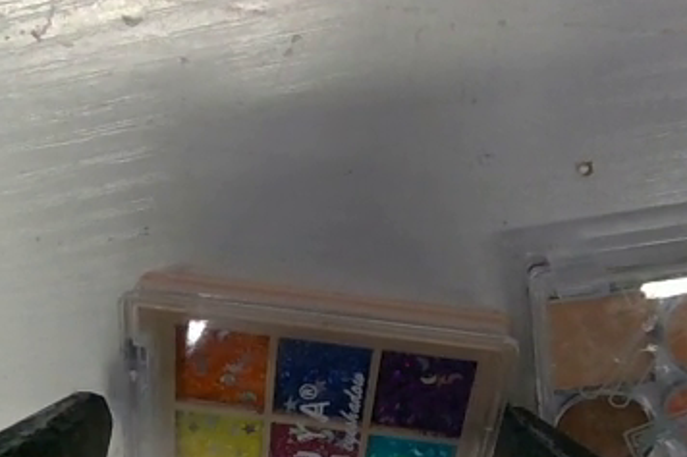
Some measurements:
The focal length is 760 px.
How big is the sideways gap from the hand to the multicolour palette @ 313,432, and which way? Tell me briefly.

About 0.4 centimetres to the right, I think.

